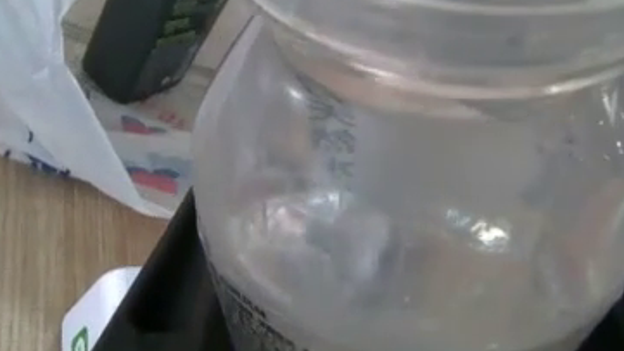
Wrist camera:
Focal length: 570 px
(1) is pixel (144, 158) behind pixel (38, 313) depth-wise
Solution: yes
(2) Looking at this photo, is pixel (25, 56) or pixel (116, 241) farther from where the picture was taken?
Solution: pixel (116, 241)
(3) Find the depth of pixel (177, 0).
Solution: 302 millimeters
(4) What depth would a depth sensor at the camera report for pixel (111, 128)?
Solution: 333 millimeters
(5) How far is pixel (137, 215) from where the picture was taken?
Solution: 315 millimeters
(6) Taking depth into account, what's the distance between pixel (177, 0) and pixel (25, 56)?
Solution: 94 millimeters
